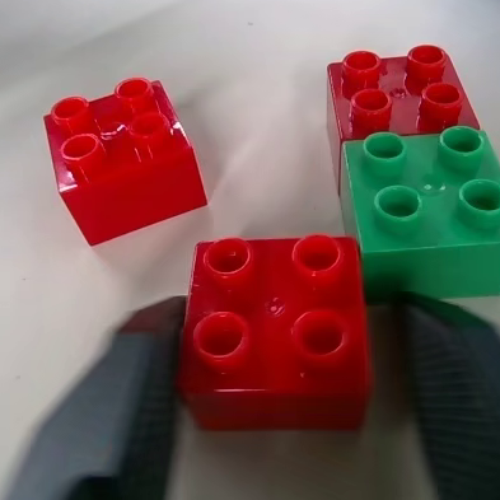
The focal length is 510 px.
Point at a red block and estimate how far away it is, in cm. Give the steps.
Pixel: (276, 337)
Opposite edges: (274, 239), (274, 428)
Apparent span = 428 − 239 = 189 px
Real span ≈ 3.6 cm
Depth = focal length × real span ÷ apparent span = 510 × 3.6 ÷ 189 = 9.7 cm
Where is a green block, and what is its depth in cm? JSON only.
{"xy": [431, 213], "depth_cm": 9.8}
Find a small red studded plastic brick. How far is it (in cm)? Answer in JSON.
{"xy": [411, 93], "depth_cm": 12.8}
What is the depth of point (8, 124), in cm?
16.5
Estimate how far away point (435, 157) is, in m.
0.11
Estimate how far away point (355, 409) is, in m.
0.08
